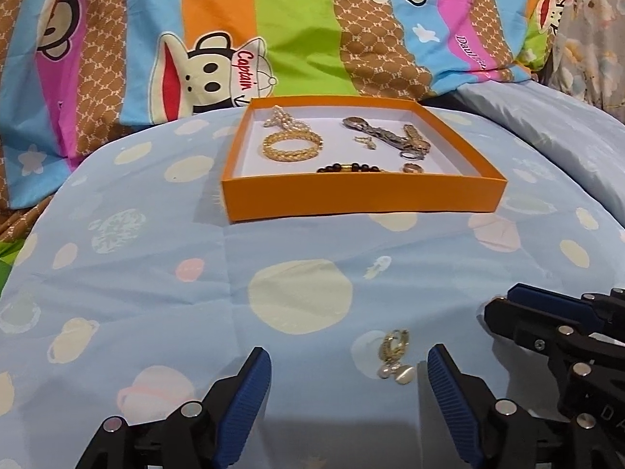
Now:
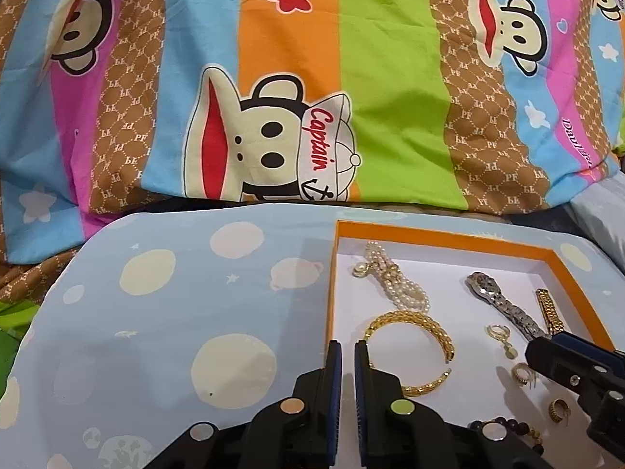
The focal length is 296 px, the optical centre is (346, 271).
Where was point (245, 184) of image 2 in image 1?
[194, 106]
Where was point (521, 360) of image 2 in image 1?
[381, 150]
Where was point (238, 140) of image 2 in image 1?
[187, 77]
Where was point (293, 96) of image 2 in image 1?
[224, 46]
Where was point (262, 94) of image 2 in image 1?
[202, 47]
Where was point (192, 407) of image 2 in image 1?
[164, 187]
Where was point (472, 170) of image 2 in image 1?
[364, 75]
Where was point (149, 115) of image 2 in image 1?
[120, 76]
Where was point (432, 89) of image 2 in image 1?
[326, 24]
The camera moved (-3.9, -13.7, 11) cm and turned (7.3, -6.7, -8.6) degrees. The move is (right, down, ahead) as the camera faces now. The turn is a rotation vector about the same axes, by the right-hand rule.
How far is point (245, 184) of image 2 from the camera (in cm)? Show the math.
In image 1: (194, 106)
Lens distortion: too large to triangulate
Depth by eye ≈ 31.1 cm
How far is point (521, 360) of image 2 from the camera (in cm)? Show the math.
In image 1: (381, 150)
Lens distortion: too large to triangulate
Depth by eye ≈ 17.3 cm
